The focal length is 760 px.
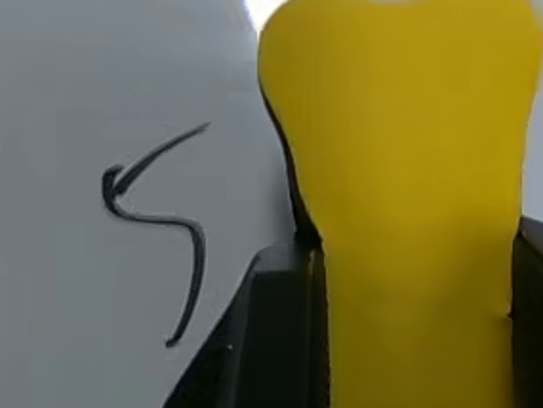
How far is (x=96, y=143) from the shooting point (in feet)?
0.47

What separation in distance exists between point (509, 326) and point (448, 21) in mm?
39

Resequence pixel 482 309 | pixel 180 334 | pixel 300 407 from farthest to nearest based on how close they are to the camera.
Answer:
pixel 180 334
pixel 482 309
pixel 300 407

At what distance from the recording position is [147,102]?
0.474 ft

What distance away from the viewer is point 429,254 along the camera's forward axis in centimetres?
9.2

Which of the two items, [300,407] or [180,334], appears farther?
[180,334]

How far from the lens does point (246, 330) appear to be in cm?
7.5

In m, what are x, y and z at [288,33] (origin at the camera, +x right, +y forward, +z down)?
(0.002, 0.095, -0.022)

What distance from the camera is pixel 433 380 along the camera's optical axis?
92 millimetres

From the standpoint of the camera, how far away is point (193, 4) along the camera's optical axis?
14.7cm

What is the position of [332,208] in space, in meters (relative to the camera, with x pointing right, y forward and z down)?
(0.008, 0.093, 0.001)

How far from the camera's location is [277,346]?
7.3 centimetres

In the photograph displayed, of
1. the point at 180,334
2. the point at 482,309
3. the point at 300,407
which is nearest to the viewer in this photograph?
the point at 300,407

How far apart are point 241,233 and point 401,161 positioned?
2.07 inches

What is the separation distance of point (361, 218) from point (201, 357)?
1.11 inches

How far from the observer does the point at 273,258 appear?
9.0cm

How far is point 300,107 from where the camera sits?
94 millimetres

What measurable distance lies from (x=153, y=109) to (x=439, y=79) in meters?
0.07

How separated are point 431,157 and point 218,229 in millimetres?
57

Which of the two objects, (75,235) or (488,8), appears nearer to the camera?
(488,8)

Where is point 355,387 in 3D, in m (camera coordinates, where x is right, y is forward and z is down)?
(0.010, 0.092, 0.023)

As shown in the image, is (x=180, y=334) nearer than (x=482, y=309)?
No
